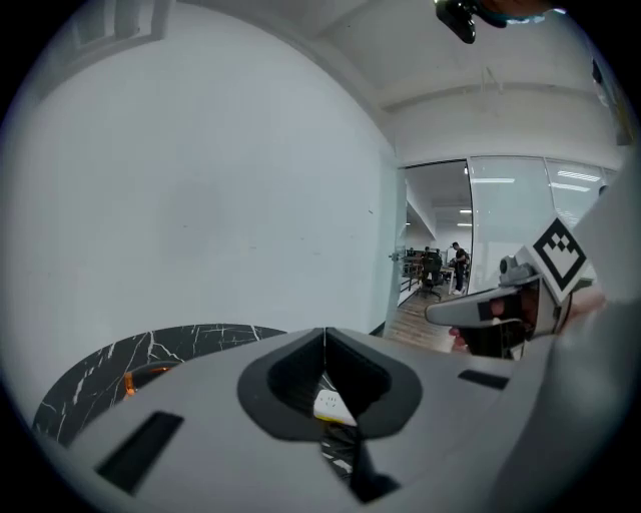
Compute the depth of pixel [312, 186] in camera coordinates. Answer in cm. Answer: 80.3 cm
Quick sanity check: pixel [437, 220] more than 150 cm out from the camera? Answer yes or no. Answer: yes
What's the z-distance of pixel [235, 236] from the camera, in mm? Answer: 557 mm
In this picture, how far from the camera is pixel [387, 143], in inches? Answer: 58.7 in
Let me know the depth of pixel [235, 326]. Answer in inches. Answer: 19.2 in
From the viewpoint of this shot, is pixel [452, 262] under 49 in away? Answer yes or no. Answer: no
